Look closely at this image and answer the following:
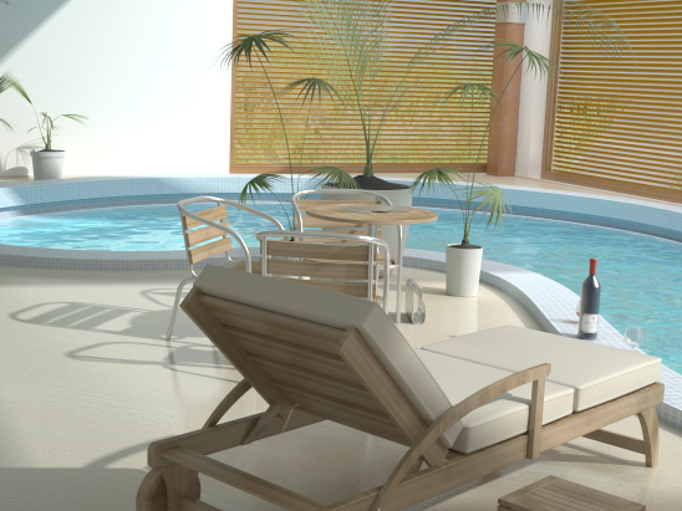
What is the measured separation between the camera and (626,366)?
4.03m

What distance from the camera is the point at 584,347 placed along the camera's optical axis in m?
4.25

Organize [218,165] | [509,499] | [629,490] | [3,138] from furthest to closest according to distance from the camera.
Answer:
[218,165]
[3,138]
[629,490]
[509,499]

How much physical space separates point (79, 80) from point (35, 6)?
998 millimetres

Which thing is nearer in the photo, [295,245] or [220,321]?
[220,321]

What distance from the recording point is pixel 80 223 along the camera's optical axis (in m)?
11.7

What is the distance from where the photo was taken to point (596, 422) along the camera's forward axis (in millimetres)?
3863

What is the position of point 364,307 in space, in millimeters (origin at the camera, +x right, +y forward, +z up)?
(61, 2914, -138)

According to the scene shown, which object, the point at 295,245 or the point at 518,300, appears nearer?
the point at 295,245

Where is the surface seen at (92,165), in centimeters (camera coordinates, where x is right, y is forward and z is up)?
(-311, 1378, 112)

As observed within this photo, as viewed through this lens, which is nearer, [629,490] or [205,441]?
[205,441]

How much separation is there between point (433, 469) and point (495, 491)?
0.82 m

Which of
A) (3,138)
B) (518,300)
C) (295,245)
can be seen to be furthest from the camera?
(3,138)

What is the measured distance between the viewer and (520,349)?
4172 mm

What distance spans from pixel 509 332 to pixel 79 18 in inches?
404

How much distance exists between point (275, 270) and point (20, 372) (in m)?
1.30

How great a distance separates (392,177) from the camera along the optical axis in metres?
15.3

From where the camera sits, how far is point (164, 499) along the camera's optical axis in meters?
3.44

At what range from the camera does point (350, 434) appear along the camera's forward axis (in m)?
4.48

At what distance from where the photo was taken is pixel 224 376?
207 inches

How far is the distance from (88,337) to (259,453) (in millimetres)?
1968

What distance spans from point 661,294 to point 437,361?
5.55m

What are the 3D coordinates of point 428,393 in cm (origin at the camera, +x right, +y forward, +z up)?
(25, 312, -39)
